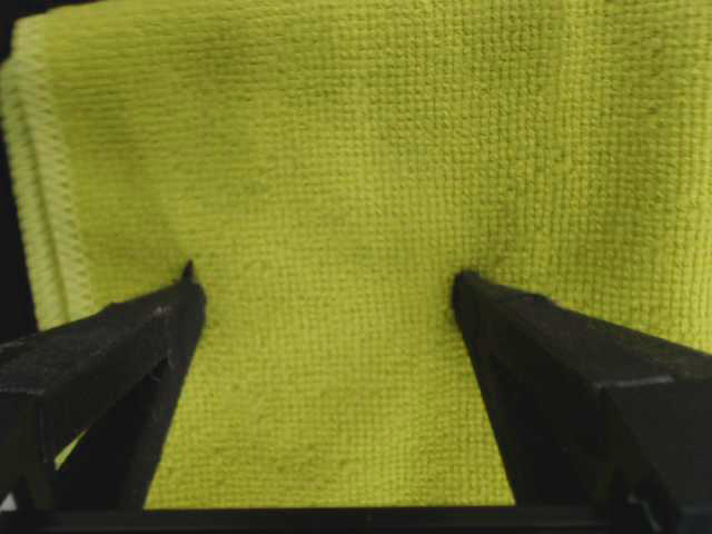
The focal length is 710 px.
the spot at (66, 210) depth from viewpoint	0.16 m.
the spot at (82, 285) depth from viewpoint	0.17 m.
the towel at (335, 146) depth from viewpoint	0.16 m.
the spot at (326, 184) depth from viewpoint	0.16 m.
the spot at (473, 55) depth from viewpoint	0.13 m.
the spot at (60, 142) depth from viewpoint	0.16 m.
